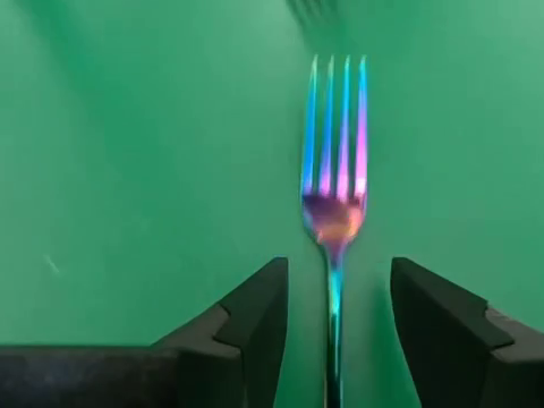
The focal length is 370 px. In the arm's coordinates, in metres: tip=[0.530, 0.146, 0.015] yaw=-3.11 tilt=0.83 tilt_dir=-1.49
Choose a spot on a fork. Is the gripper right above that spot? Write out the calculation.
Fork: at (333, 194)
Where the gripper would land: (341, 272)
Gap right in the image ≈ -0.002 m
Gap up in the image ≈ 0.026 m
Image right, in the arm's axes = (cos(yaw), sin(yaw)) = (cos(-3.11), sin(-3.11)) = (-1.000, -0.032)
Image up, in the arm's axes = (-sin(yaw), cos(yaw)) = (0.032, -1.000)
Move = gap right × image right + gap up × image up = -0.002 × (-1.000, -0.032) + 0.026 × (0.032, -1.000) = (0.003, -0.026) m
New position = tip + move = (0.530, 0.146) + (0.003, -0.026) = (0.533, 0.120) m
Length of the move = √(0.003² + (-0.026)²) = 0.026 m
Lined up (within 0.02 m)? 0.026 ≥ 0.02, so no
